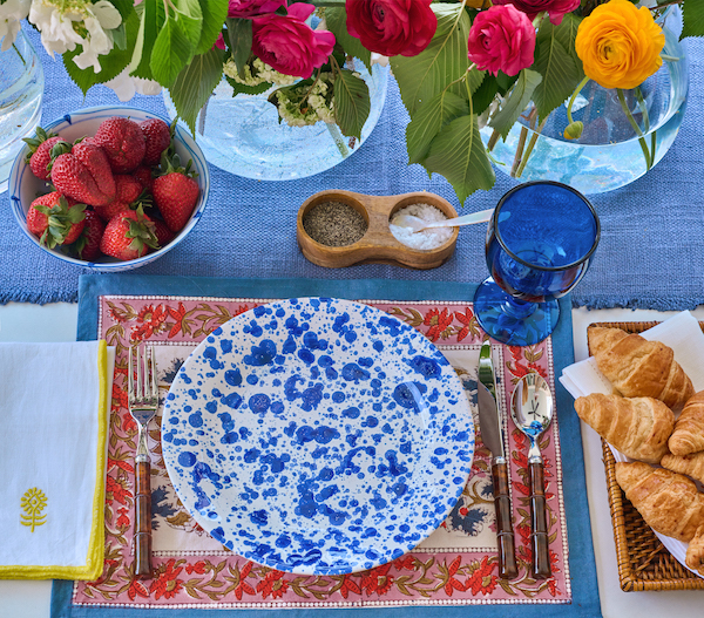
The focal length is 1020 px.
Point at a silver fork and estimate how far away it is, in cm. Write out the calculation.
Location: (143, 468)
Edge pixels: (139, 348), (141, 578)
Apparent size = √((141 - 139)² + (578 - 348)²) = 230 px
Physical size ≈ 20.5 cm
Distance from the camera = focal length · physical size / apparent size = 1020 · 20.5 / 230 = 90.9 cm
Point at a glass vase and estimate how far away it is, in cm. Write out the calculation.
Location: (272, 140)
Edge pixels: (197, 140), (376, 123)
Apparent size = √((376 - 197)² + (140 - 123)²) = 180 px
Physical size ≈ 16.4 cm
Distance from the camera = focal length · physical size / apparent size = 1020 · 16.4 / 180 = 92.9 cm
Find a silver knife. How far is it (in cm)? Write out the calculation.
Location: (498, 460)
Edge pixels: (484, 343), (509, 577)
Apparent size = √((509 - 484)² + (577 - 343)²) = 235 px
Physical size ≈ 21.1 cm
Distance from the camera = focal length · physical size / apparent size = 1020 · 21.1 / 235 = 91.6 cm
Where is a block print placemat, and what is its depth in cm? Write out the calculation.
Location: (269, 588)
Edge pixels: (110, 468), (561, 510)
Apparent size = √((561 - 110)² + (510 - 468)²) = 453 px
Physical size ≈ 39.6 cm
Distance from the camera = focal length · physical size / apparent size = 1020 · 39.6 / 453 = 89.2 cm
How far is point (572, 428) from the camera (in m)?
0.935
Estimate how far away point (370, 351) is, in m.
0.936
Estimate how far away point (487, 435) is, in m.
0.911
